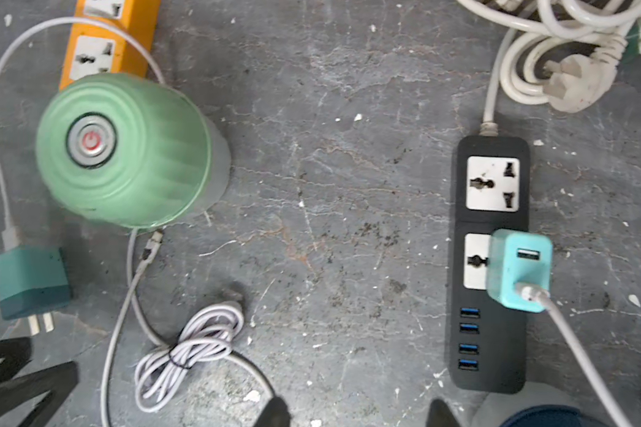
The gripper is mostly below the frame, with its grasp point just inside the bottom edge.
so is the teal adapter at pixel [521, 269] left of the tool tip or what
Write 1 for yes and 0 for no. 0
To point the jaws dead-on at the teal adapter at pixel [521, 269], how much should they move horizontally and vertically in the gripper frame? right 8.7 centimetres; down 5.5 centimetres
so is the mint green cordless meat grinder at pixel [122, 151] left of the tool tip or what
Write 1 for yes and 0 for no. 1
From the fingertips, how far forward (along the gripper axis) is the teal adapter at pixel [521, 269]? 12.3 centimetres
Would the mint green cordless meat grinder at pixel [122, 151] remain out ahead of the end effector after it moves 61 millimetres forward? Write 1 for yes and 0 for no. 1
